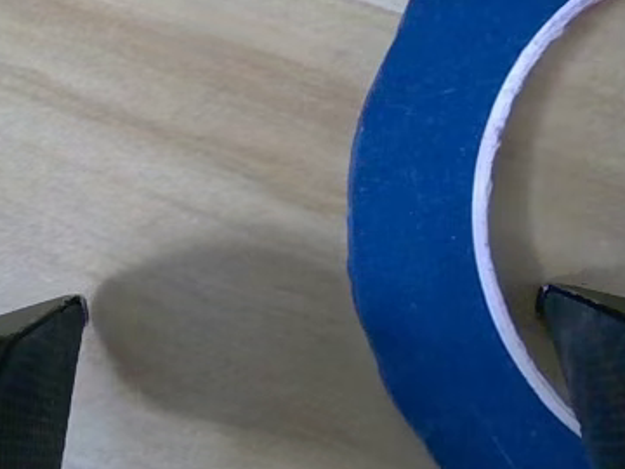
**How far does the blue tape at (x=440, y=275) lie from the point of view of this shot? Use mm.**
99 mm

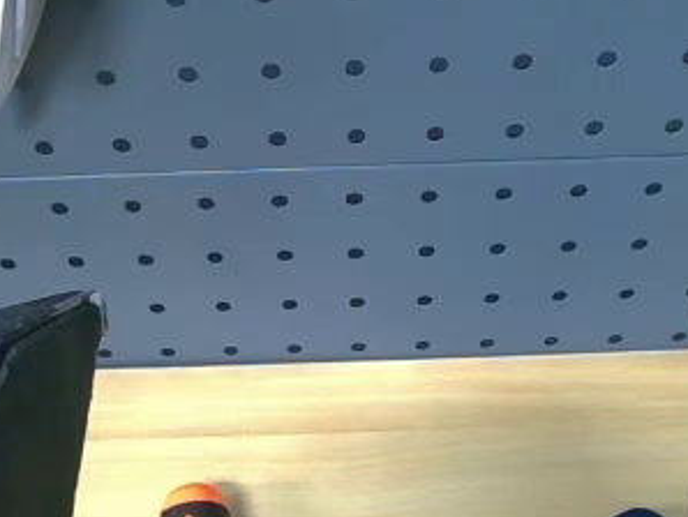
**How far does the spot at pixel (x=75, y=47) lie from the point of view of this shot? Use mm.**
251 mm

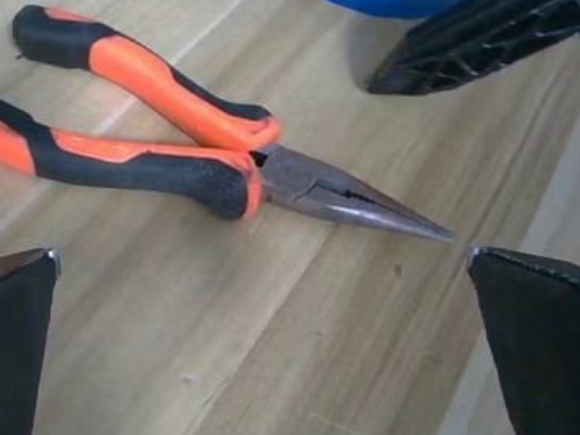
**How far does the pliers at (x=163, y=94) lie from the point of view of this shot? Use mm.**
199 mm

